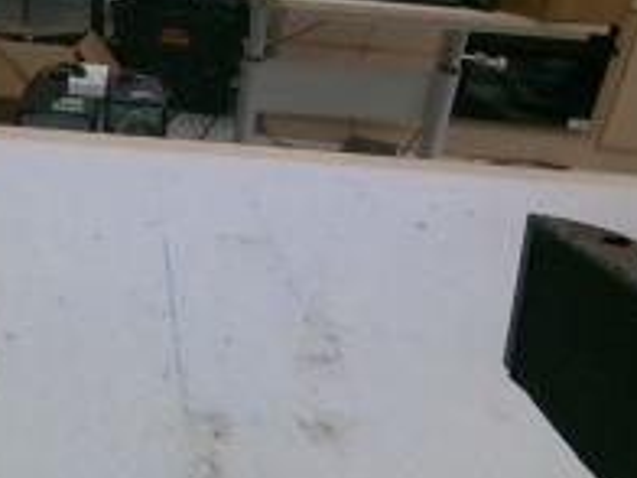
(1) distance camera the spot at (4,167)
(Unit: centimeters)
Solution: Around 41.4 centimeters
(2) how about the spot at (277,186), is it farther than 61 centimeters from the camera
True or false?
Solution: False
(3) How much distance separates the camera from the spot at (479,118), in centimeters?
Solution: Around 298.3 centimeters
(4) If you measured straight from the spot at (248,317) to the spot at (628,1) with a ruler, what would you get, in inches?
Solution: Around 67.4 inches
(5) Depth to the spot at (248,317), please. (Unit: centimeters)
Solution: Around 30.9 centimeters
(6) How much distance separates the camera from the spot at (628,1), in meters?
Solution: Around 1.752 meters
